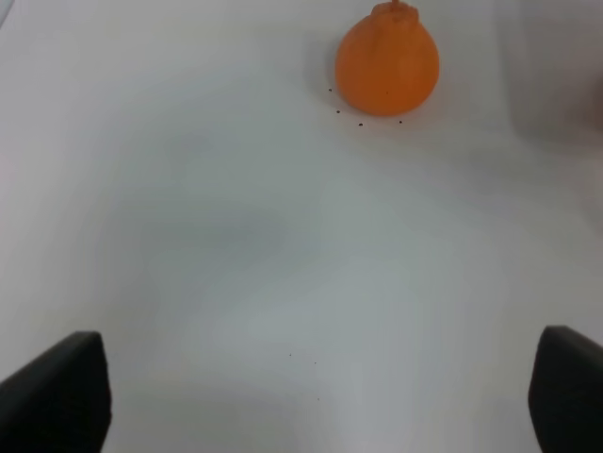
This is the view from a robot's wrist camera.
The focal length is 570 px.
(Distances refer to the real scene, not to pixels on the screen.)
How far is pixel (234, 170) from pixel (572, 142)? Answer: Around 261 mm, point to point.
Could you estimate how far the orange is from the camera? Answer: 415 mm from the camera.
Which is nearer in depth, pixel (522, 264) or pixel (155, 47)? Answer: Pixel (522, 264), I think.
